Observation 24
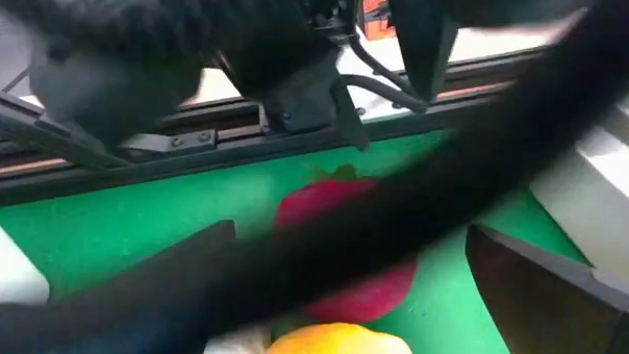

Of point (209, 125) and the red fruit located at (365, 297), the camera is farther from point (209, 125).
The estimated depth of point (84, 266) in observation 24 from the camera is 204 millimeters.
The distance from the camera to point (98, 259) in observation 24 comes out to 207 millimeters.
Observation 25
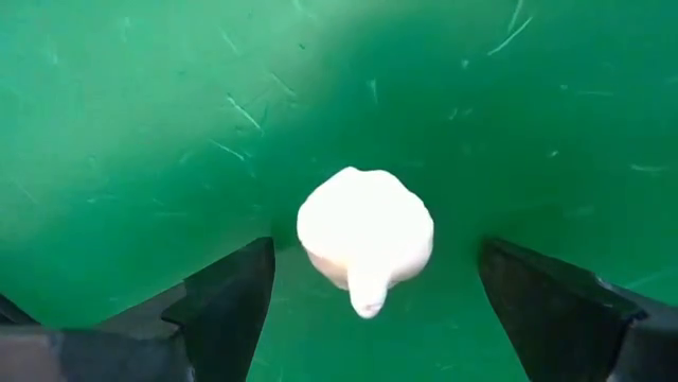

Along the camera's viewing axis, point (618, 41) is 87 millimeters out.
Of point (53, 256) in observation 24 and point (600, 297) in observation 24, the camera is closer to point (600, 297) in observation 24.
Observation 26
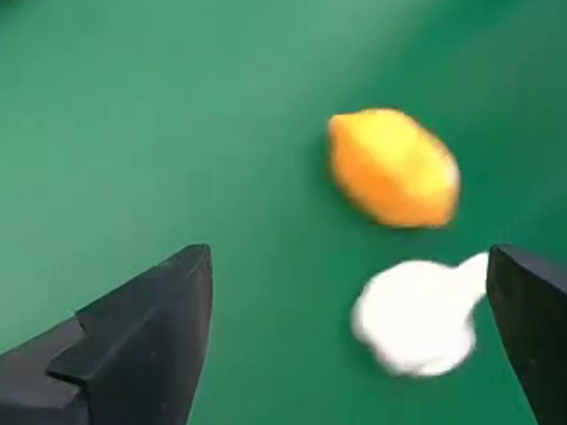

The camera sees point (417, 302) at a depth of 266 millimeters.
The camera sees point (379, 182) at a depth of 278 millimeters.
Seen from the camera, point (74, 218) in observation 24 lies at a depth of 236 millimeters.
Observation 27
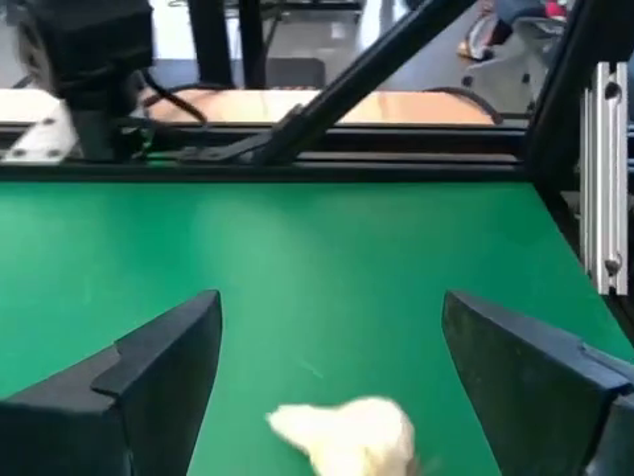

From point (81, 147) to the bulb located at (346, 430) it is 305 millimeters.
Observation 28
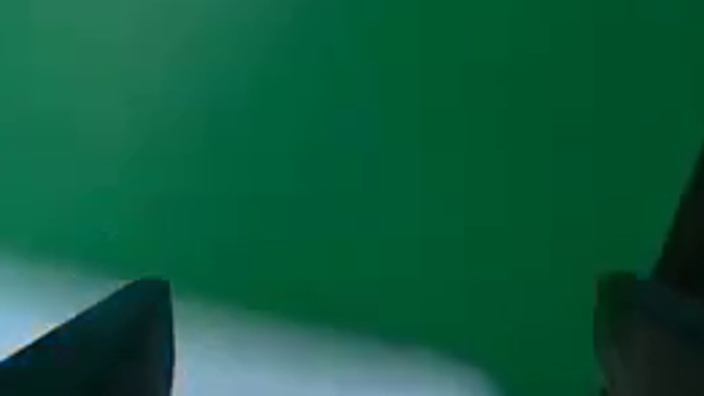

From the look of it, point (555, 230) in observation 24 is 186 millimeters from the camera.
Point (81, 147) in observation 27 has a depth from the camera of 341 millimeters.
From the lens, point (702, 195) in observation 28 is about 252 millimeters away.
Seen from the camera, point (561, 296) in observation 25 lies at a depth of 68 millimeters.
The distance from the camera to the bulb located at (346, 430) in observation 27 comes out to 178 millimeters.
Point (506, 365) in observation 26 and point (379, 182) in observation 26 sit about 139 millimeters from each other.
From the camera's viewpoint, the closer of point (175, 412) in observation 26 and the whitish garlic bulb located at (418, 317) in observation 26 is point (175, 412) in observation 26.
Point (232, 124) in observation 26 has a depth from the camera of 290 millimeters.
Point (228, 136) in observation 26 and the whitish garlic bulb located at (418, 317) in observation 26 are 130 millimeters apart.
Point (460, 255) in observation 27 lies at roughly 299 millimeters from the camera.
